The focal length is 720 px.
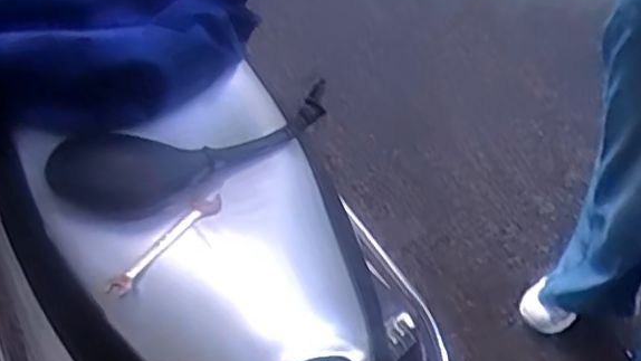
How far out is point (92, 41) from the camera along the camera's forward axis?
68.3cm

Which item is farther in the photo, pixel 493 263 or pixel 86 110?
pixel 493 263

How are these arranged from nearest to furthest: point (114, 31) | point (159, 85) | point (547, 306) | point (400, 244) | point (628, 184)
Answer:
point (114, 31) → point (159, 85) → point (628, 184) → point (547, 306) → point (400, 244)

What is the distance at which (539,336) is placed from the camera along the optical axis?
1.398 metres

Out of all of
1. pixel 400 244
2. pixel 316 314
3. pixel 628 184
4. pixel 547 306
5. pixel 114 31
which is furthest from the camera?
pixel 400 244

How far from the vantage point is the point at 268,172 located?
797 millimetres

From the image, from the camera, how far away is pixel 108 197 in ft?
2.541

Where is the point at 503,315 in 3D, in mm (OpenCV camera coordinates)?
(376, 279, 1478)

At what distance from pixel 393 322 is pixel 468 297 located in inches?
22.01

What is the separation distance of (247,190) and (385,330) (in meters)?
0.320

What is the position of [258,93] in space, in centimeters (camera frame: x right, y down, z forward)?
(-7.5, -10.5, 86.4)

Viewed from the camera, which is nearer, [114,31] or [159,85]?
[114,31]

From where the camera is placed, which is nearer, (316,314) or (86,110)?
(86,110)

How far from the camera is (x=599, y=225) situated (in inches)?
47.33

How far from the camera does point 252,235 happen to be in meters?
0.827

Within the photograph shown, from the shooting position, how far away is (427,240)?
1503 millimetres

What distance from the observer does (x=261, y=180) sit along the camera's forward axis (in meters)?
0.798

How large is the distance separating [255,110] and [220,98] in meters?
0.065

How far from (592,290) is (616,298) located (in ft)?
0.143

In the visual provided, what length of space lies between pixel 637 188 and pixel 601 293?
244 millimetres

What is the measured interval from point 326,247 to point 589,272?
23.63 inches

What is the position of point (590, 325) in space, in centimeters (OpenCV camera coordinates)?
(49.6, 26.7, 132.0)

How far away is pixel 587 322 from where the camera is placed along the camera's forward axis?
1.319 m
